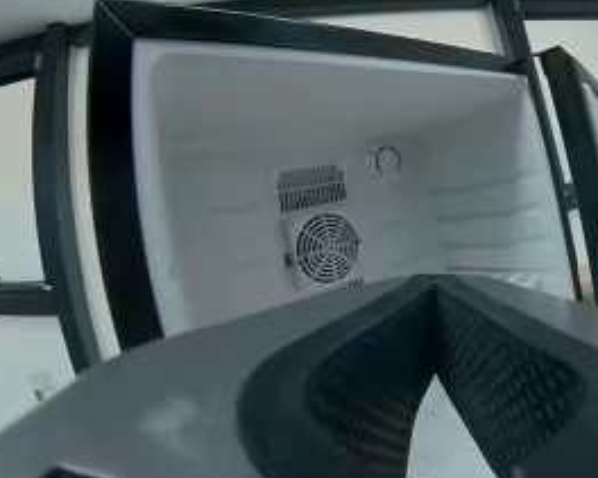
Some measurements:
What is the true 3D distance from the spot at pixel [528, 220] to the spot at pixel [456, 78]?
Answer:
20.2 centimeters
Which one is more distant from the lens: the spot at pixel [456, 78] or the spot at pixel [528, 220]?
Answer:
The spot at pixel [528, 220]
Estimate the camera's range to the spot at pixel [408, 205].
Answer:
48.3 centimeters
Compared with the spot at pixel [354, 114], is the spot at pixel [438, 177] farther from the camera?
Answer:
Yes
Straight-line distance, the spot at pixel [354, 114] to the spot at pixel [519, 302]?
Answer:
28.2 centimeters
camera to the spot at pixel [519, 302] distance pls
Answer:
8.6 centimeters
